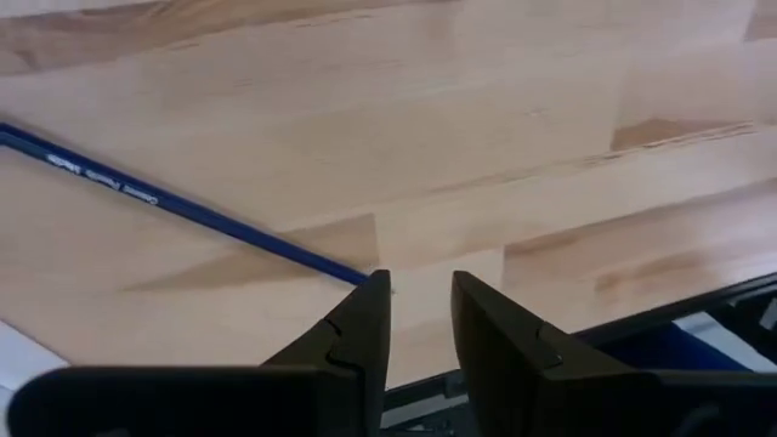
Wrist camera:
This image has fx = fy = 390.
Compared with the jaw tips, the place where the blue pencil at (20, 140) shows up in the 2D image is higher.
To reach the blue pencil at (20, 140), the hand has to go left.
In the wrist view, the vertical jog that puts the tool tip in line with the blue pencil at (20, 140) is 3.7 cm up.
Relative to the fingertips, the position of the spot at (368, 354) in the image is lower.
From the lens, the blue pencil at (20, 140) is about 12.8 cm away.
